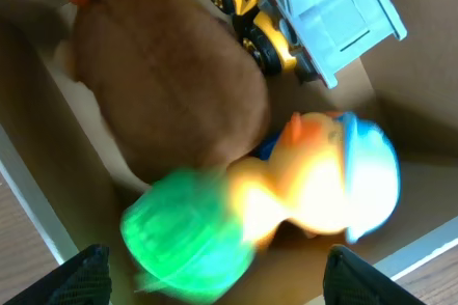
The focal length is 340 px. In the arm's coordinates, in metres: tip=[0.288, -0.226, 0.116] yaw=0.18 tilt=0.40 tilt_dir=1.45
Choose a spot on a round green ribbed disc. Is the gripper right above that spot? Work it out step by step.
Round green ribbed disc: pixel (192, 253)
Going straight down, the gripper lands at: (198, 224)
Gap right in the image ≈ -0.002 m
Gap up in the image ≈ -0.011 m
Image right, in the arm's axes = (cos(yaw), sin(yaw)) = (cos(0.18), sin(0.18)) = (0.984, 0.179)
Image up, in the arm's axes = (-sin(yaw), cos(yaw)) = (-0.179, 0.984)
Move = gap right × image right + gap up × image up = -0.002 × (0.984, 0.179) + (-0.011) × (-0.179, 0.984) = (0.000, -0.011) m
Goal = tip + move = (0.288, -0.226) + (0.000, -0.011) = (0.288, -0.237) m
Length of the move = √(0.000² + (-0.011)²) = 0.011 m
Lined up (within 0.02 m)? 0.011 < 0.02, so yes
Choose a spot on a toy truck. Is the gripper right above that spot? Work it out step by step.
Toy truck: pixel (310, 2)
Going straight down, the gripper lands at: (198, 224)
Gap right in the image ≈ 0.050 m
Gap up in the image ≈ 0.092 m
Image right, in the arm's axes = (cos(yaw), sin(yaw)) = (cos(0.18), sin(0.18)) = (0.984, 0.179)
Image up, in the arm's axes = (-sin(yaw), cos(yaw)) = (-0.179, 0.984)
Move = gap right × image right + gap up × image up = 0.050 × (0.984, 0.179) + 0.092 × (-0.179, 0.984) = (0.033, 0.099) m
Goal = tip + move = (0.288, -0.226) + (0.033, 0.099) = (0.321, -0.127) m
Length of the move = √(0.033² + 0.099²) = 0.104 m
Lined up (within 0.02 m)? 0.104 ≥ 0.02, so no
